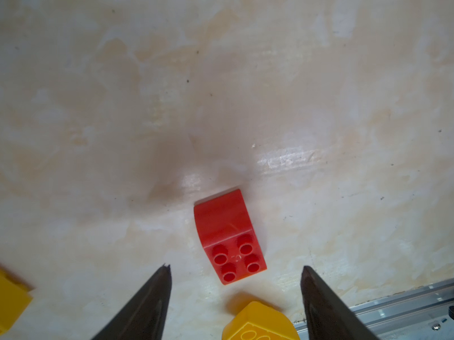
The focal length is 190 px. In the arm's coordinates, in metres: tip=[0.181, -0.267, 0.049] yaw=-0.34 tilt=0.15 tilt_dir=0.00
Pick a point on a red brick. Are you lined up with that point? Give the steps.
Red brick: at (228, 235)
Going straight down, the gripper lands at: (229, 242)
Offset right in the picture ≈ 0.000 m
Offset up in the picture ≈ 0.004 m
Picture right, in the arm's axes = (cos(yaw), sin(yaw)) = (cos(-0.34), sin(-0.34)) = (0.943, -0.333)
Picture up, in the arm's axes = (-sin(yaw), cos(yaw)) = (0.333, 0.943)
Move = offset right × picture right + offset up × picture up = 0.000 × (0.943, -0.333) + 0.004 × (0.333, 0.943) = (0.001, 0.004) m
Target = tip + move = (0.181, -0.267) + (0.001, 0.004) = (0.182, -0.263) m
Length of the move = √(0.001² + 0.004²) = 0.004 m
Lined up (within 0.02 m)? 0.004 < 0.02, so yes
